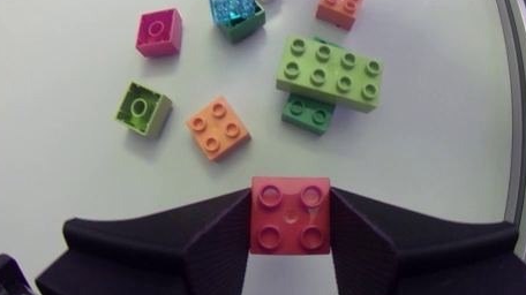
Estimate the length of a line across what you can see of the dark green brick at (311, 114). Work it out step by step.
True size ≈ 3.2 cm
Edge pixels: (283, 105), (330, 121)
Size in pixels = √((330 − 283)² + (121 − 105)²) = 50 px
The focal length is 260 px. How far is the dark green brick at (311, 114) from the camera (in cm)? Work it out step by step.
Depth = focal length × true size ÷ size in pixels = 260 × 3.2 ÷ 50 = 16.6 cm
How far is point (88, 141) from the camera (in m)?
0.175
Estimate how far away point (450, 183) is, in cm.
18.5
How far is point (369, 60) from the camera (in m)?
0.153
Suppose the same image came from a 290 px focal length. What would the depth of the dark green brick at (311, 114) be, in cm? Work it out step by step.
Depth = focal length × true size ÷ size in pixels = 290 × 3.2 ÷ 50 = 18.6 cm
